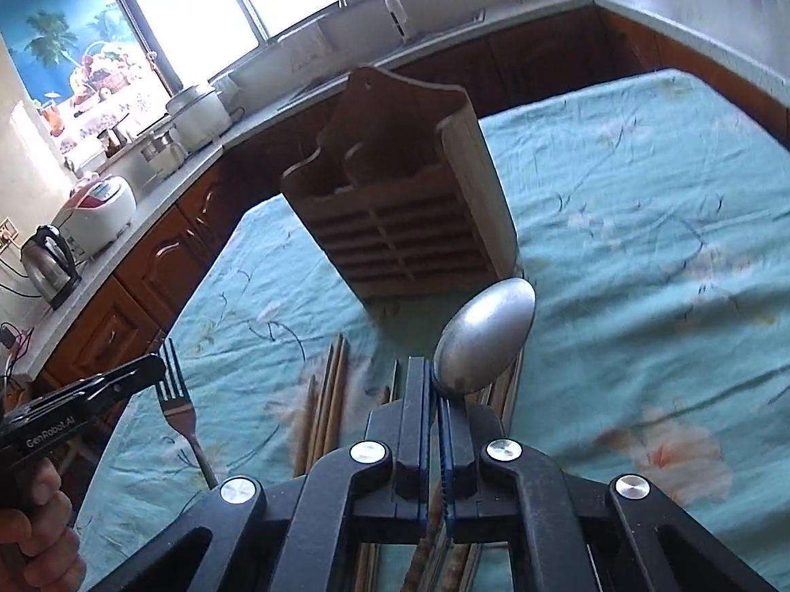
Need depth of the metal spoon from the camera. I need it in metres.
As far as I can tell, the metal spoon is 0.103 m from the camera.

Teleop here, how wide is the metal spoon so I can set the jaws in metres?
The physical width of the metal spoon comes out to 0.019 m.

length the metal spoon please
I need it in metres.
Measured end to end, the metal spoon is approximately 0.036 m.

